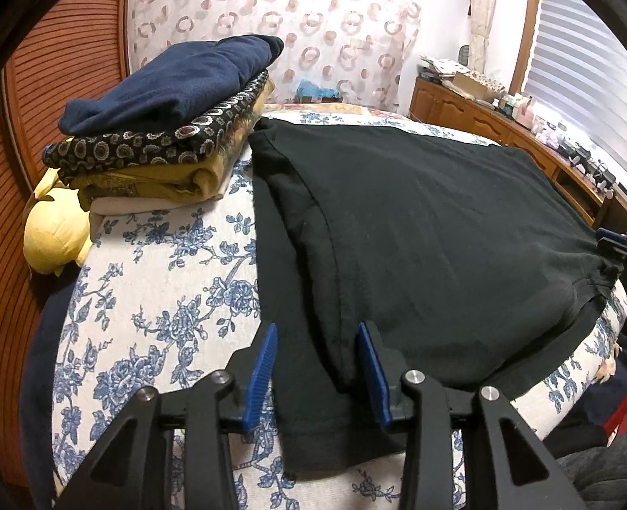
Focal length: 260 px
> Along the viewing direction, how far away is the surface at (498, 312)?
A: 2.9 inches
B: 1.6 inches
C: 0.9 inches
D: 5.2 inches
D: 5.2 inches
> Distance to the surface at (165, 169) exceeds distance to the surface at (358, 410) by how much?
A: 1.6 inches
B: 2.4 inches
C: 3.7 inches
B: 2.4 inches
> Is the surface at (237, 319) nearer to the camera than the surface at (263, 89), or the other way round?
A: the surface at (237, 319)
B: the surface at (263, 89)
A: the surface at (237, 319)
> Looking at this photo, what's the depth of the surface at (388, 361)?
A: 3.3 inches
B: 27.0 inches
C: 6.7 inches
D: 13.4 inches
A: 3.3 inches
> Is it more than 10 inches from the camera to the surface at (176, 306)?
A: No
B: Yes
A: No
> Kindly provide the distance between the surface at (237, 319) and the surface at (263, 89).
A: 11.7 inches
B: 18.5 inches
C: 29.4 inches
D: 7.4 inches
A: 11.7 inches
